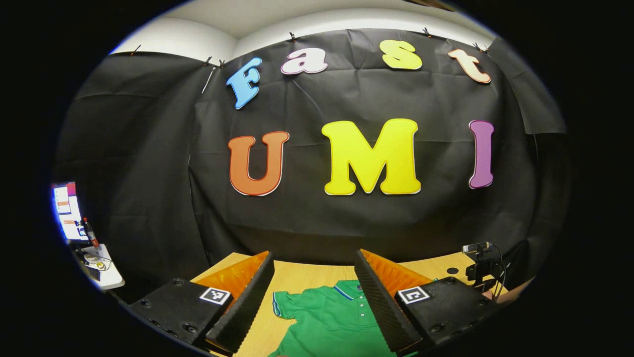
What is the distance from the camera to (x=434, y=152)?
18.44 inches

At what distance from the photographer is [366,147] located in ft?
1.63

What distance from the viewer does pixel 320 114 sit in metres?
0.51

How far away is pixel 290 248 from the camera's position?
573 millimetres

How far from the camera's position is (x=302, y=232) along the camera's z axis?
55.9 centimetres

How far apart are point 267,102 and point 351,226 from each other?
0.63 meters

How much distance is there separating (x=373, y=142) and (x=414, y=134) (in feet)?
0.55

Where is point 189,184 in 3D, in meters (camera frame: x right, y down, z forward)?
(-0.650, 0.025, 0.632)

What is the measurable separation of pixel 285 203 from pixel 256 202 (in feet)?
0.38

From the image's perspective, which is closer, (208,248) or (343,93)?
(343,93)

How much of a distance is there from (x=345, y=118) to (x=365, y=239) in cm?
49.6

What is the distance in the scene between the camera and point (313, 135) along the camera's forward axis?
521 millimetres

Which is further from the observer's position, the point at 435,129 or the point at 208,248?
the point at 208,248

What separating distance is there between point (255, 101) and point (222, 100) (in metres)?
0.21

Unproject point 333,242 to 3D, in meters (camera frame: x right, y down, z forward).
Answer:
(0.067, 0.265, 0.550)

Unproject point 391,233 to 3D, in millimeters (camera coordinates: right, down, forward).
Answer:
(287, 226, 518)

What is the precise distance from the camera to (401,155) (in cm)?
48.4

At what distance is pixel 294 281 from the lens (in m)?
0.45

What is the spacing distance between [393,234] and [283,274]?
45.1cm

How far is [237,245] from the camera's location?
0.63m
